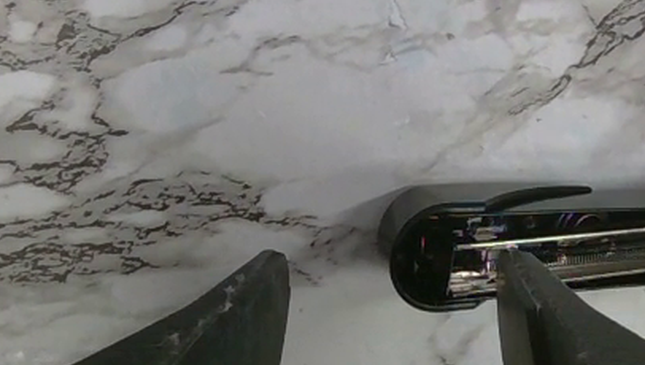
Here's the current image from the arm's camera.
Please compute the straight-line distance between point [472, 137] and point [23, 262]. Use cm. I'd say 11.3 cm.
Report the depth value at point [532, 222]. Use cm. Approximately 16.8 cm.
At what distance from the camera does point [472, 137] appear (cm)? About 18.3 cm.
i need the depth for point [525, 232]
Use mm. Looks like 168 mm.
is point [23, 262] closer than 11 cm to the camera No.
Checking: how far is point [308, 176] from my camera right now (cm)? Roughly 17.6 cm.
